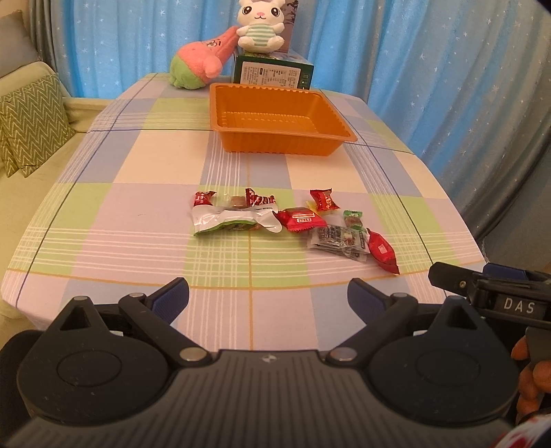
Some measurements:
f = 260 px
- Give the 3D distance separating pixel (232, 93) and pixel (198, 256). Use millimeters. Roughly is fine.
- about 399 millimetres
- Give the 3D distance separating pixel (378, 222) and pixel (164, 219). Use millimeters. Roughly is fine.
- about 329 millimetres
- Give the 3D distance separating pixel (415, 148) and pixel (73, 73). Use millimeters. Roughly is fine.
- about 1814 millimetres
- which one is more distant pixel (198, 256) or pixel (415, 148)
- pixel (415, 148)
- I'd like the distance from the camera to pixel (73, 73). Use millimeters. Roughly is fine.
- about 929 millimetres
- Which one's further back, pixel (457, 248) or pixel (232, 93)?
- pixel (232, 93)
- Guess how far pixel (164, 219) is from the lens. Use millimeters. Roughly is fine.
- about 329 millimetres
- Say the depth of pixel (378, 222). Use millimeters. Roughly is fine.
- about 396 millimetres
